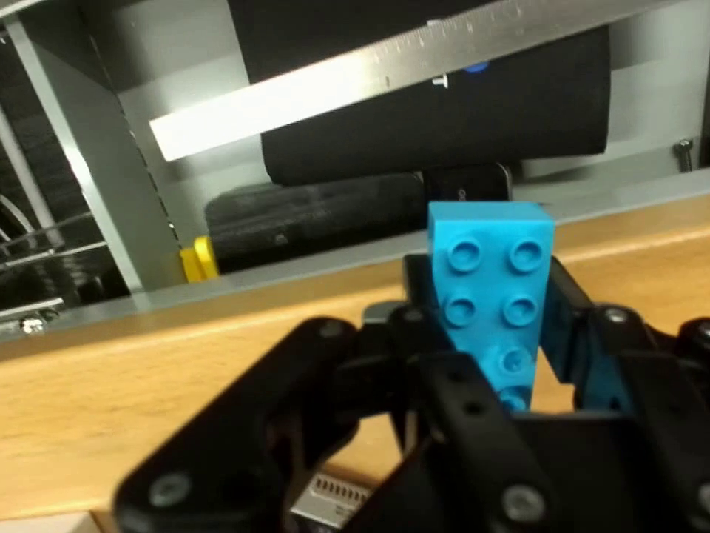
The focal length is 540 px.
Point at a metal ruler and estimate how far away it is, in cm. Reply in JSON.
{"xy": [356, 74], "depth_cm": 30.3}
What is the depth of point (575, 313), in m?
0.133
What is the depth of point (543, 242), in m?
0.147
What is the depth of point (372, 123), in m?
0.319
